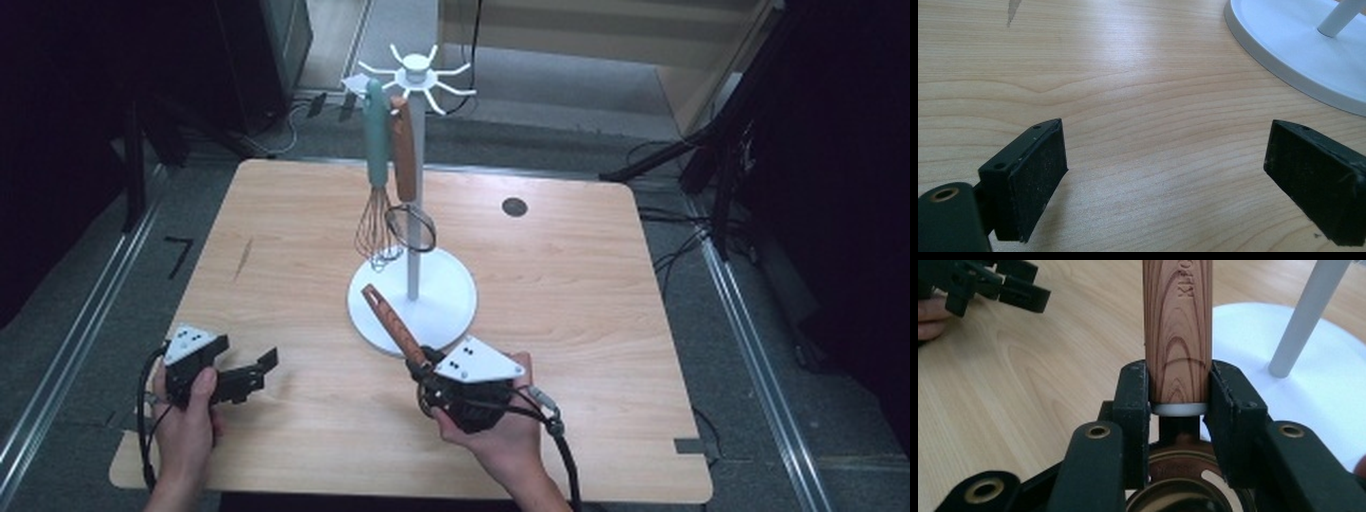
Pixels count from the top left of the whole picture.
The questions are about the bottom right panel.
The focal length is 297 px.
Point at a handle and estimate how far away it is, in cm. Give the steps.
Pixel: (1177, 296)
Edge pixels: (1144, 315), (1211, 315)
Size in the image = 1211 - 1144 = 67 px
Real size: about 2.2 cm
Depth = focal length * real size / size in the image = 297 * 2.2 / 67 = 9.8 cm
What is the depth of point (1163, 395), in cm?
9.6
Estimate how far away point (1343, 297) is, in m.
0.374
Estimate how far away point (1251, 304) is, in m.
0.335
